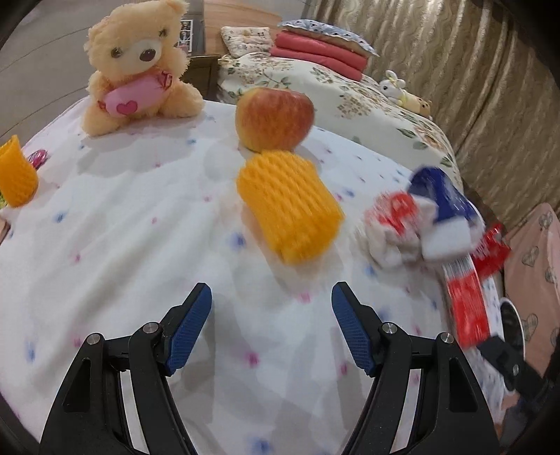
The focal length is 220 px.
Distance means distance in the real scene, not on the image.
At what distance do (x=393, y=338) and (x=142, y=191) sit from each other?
207mm

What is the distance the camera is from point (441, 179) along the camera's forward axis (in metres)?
0.130

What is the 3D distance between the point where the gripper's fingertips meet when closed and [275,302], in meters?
0.013

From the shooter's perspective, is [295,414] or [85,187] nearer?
[295,414]

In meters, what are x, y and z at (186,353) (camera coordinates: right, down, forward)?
(-0.035, 0.051, 0.075)

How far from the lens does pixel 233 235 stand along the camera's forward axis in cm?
16.1

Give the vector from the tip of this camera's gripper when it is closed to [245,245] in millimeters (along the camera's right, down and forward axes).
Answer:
(-17, -23, 26)

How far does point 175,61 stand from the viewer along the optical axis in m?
0.202

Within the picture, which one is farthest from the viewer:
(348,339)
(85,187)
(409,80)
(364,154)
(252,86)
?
(409,80)

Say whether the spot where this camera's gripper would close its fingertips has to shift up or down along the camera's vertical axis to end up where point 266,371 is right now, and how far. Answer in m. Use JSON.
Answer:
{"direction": "down", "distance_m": 0.046}

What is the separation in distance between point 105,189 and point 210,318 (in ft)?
0.522

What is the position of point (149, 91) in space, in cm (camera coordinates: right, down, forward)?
(-15.3, -17.6, 20.2)

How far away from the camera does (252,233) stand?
0.542 feet

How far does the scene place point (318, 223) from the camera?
0.132 m

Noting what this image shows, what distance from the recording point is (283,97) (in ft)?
0.628

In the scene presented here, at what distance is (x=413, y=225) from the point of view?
13.7cm

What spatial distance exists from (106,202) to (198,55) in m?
1.261

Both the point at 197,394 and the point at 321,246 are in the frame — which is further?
the point at 321,246

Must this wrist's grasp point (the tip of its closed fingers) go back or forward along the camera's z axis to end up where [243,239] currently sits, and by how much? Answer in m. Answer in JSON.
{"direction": "forward", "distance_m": 0.029}

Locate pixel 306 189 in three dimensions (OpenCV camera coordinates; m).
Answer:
(0.024, -0.026, 0.136)

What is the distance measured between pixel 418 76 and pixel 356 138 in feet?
4.335

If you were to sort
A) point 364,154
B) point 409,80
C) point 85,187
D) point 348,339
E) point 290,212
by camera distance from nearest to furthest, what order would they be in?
point 348,339 < point 290,212 < point 85,187 < point 364,154 < point 409,80

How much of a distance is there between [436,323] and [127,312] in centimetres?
24.7

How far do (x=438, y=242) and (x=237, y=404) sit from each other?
188 millimetres

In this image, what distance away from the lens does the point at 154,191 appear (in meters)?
0.171

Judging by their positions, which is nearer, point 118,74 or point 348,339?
point 348,339

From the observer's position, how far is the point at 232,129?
0.884 feet
